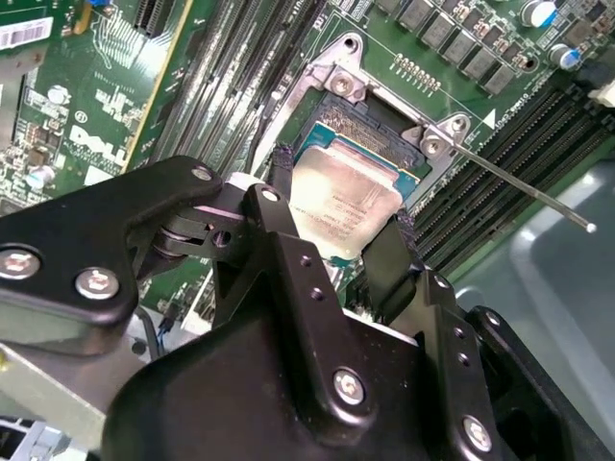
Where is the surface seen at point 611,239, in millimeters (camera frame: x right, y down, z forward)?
(121, 4, 149)

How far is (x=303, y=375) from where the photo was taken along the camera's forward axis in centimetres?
6.3

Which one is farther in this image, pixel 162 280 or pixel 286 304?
pixel 162 280

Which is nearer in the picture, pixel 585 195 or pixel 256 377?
pixel 256 377

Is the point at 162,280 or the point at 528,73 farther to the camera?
the point at 162,280

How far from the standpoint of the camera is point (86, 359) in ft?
0.197

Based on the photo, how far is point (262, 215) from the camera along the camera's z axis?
9.9 cm

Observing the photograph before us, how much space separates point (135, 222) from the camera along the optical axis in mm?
78

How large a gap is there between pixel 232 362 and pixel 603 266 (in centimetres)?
15.3

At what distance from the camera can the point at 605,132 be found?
0.153 m

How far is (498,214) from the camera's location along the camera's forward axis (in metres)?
0.182

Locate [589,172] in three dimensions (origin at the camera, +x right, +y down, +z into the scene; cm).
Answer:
(12.7, -2.5, 16.9)

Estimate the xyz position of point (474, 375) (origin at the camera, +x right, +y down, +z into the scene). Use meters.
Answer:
(0.036, 0.032, 0.082)

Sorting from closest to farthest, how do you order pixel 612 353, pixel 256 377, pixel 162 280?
1. pixel 256 377
2. pixel 612 353
3. pixel 162 280

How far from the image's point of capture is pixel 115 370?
0.061 meters

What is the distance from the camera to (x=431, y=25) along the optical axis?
13.3 cm

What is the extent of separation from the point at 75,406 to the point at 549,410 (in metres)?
0.095

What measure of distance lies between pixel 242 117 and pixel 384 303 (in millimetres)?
95

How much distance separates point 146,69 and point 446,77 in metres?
0.120

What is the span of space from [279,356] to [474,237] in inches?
5.91

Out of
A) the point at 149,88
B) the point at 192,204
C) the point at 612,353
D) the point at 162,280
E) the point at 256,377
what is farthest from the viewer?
the point at 162,280

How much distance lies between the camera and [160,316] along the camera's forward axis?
0.236m

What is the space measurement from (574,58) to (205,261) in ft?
0.617
